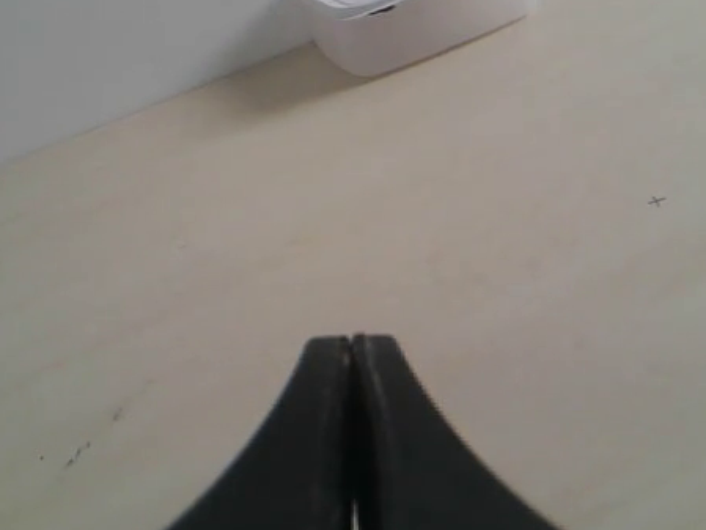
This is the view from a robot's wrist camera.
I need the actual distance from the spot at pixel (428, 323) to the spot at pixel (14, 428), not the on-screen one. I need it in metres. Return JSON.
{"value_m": 0.21}
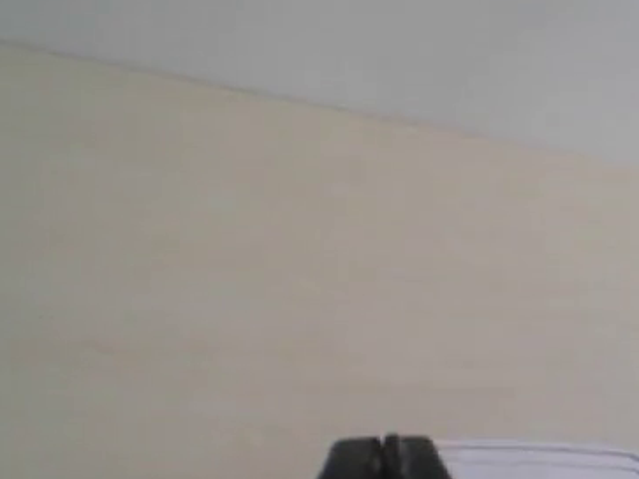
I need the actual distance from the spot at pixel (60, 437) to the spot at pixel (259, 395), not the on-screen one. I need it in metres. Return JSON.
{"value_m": 0.10}
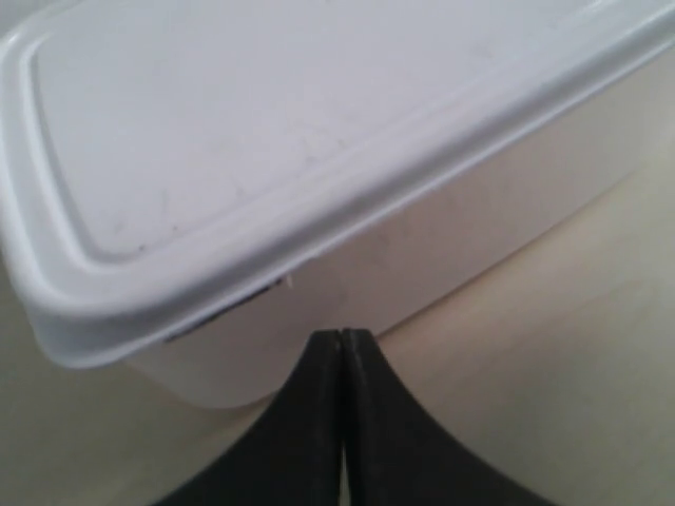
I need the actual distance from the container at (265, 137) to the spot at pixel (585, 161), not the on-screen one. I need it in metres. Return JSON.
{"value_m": 0.08}
